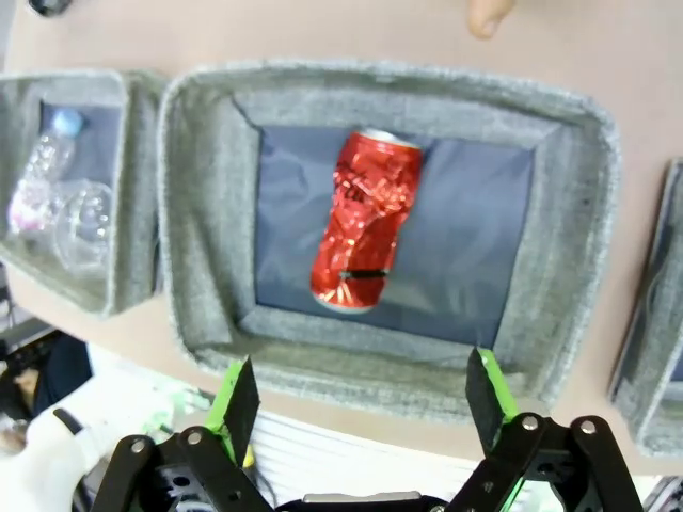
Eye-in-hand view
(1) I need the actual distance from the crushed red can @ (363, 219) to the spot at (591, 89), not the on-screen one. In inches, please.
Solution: 8.1 inches
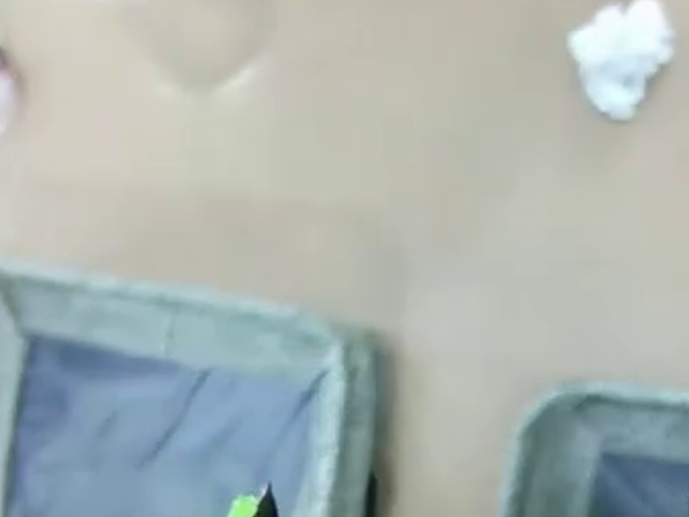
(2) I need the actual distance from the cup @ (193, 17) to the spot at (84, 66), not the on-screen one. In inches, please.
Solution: 4.6 inches
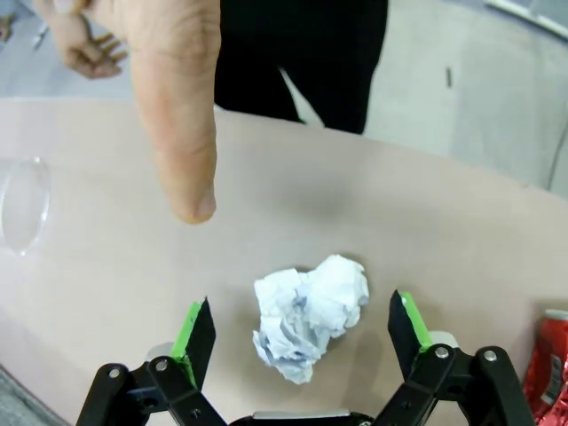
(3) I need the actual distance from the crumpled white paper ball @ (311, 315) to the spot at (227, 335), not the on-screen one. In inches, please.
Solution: 2.2 inches
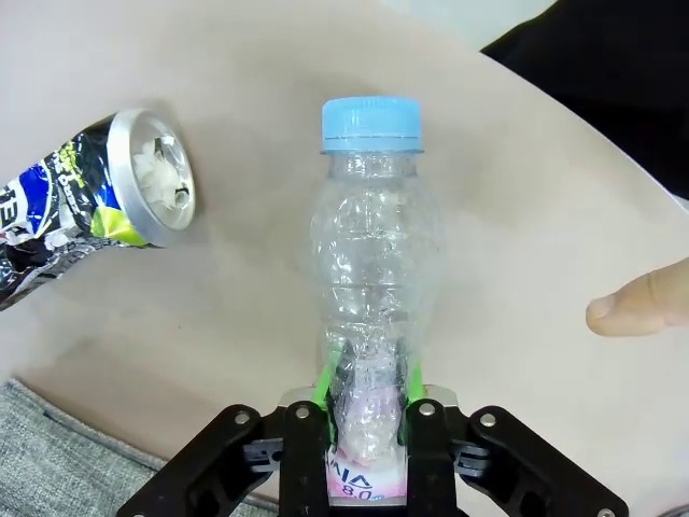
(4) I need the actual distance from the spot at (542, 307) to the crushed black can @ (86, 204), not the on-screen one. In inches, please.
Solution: 7.9 inches
